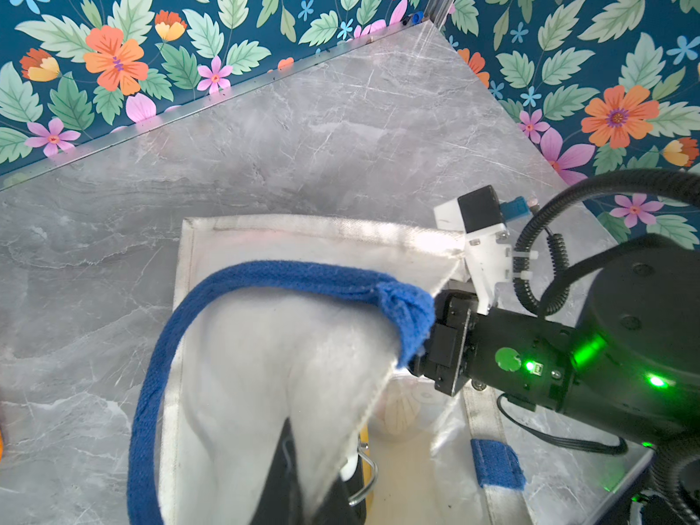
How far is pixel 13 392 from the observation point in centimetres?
27.1

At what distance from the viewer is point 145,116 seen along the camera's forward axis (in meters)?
0.41

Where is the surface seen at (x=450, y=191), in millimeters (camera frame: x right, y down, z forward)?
(154, -104, 490)

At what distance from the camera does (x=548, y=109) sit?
0.58 metres

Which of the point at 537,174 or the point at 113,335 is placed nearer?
the point at 113,335

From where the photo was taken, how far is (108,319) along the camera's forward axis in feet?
1.03

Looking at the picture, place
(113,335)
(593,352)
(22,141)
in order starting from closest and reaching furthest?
(593,352), (113,335), (22,141)

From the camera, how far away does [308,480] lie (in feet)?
0.21

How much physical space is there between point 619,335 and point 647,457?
0.44m

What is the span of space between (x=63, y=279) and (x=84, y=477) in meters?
0.21

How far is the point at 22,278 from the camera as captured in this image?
11.93 inches

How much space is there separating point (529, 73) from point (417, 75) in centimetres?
20.0

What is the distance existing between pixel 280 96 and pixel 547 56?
0.45 meters

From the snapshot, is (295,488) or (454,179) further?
(454,179)

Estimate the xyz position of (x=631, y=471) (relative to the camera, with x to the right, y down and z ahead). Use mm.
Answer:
(347, 244, 418)

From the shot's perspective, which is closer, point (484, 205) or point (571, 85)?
point (484, 205)

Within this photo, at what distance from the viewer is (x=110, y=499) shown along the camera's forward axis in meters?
0.27

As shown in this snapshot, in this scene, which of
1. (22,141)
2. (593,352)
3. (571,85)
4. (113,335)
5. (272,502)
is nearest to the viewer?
(272,502)

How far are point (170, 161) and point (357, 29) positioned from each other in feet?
1.34

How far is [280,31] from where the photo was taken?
17.95 inches

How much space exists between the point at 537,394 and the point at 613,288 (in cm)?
8.5

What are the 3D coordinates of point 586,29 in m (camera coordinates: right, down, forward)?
(0.341, -0.321, 0.487)

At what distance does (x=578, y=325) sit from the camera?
0.515 ft
